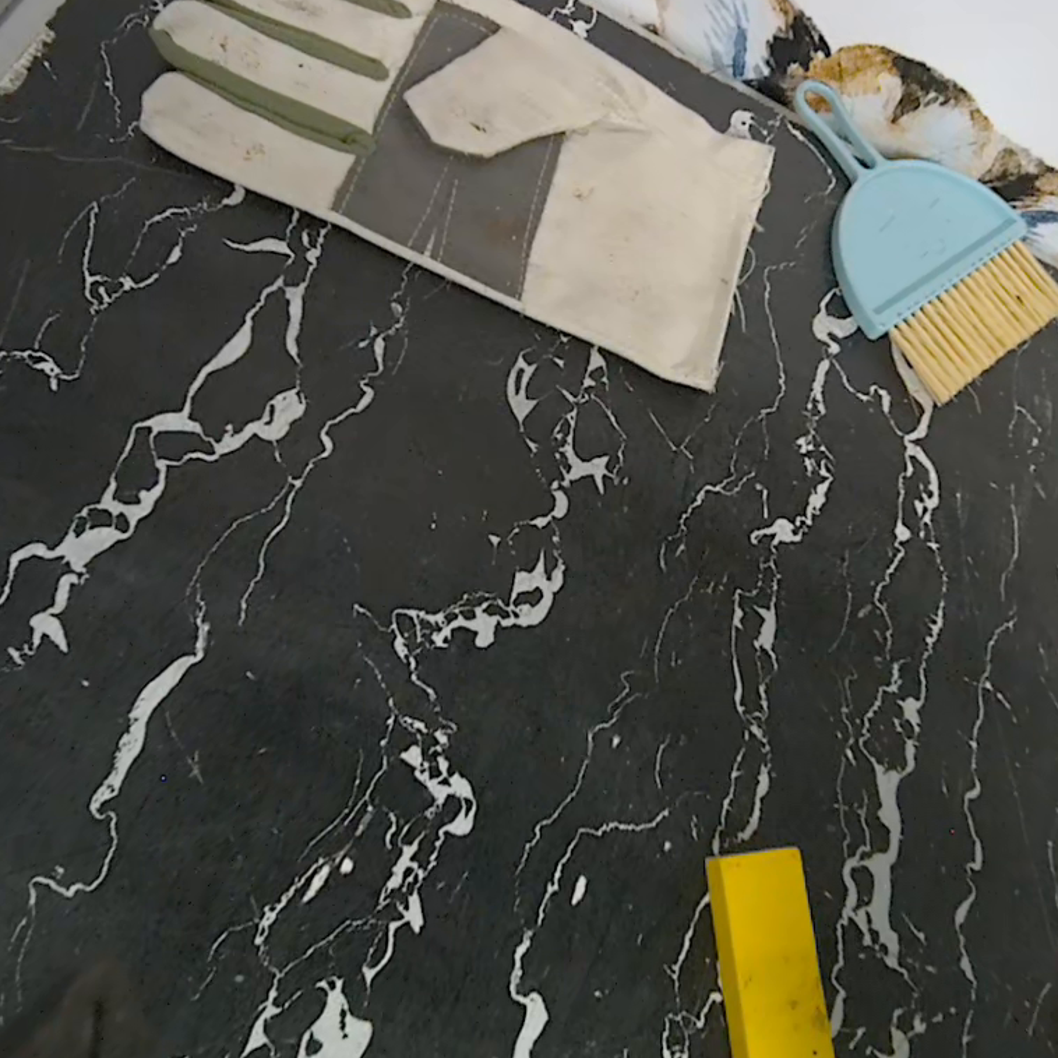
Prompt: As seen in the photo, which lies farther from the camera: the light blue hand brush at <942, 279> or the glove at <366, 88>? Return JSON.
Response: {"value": "light blue hand brush"}

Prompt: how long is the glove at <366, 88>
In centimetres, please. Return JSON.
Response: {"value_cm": 24.3}

